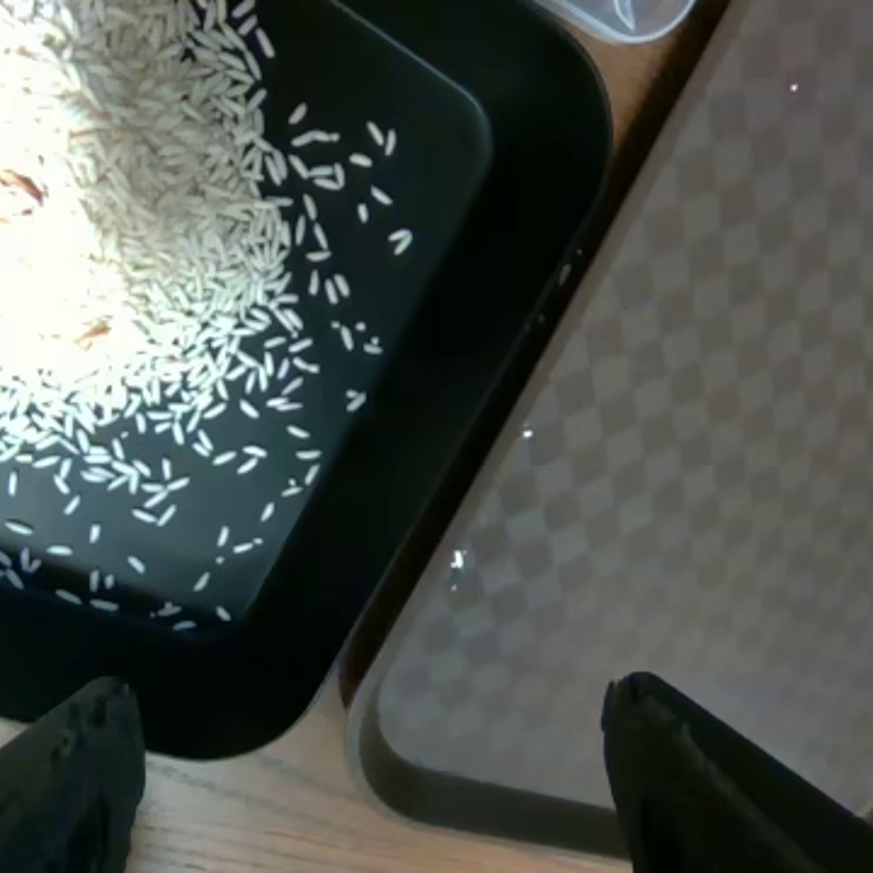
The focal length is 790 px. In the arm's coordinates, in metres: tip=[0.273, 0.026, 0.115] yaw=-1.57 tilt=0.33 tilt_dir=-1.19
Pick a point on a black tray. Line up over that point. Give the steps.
Black tray: at (411, 364)
Spot straight below the gripper: (218, 417)
Error right in the picture ≈ 0.051 m
Error up in the picture ≈ 0.012 m
Picture right, in the arm's axes = (cos(yaw), sin(yaw)) = (cos(-1.57), sin(-1.57)) = (0.001, -1.000)
Picture up, in the arm's axes = (-sin(yaw), cos(yaw)) = (1.000, 0.001)
Move = error right · picture right + error up · picture up = 0.051 · (0.001, -1.000) + 0.012 · (1.000, 0.001) = (0.012, -0.051) m
New position = tip + move = (0.273, 0.026) + (0.012, -0.051) = (0.285, -0.025) m
Length of the move = √(0.012² + (-0.051)²) = 0.052 m
Lined up before the move (within 0.02 m)? 0.052 ≥ 0.02, so no
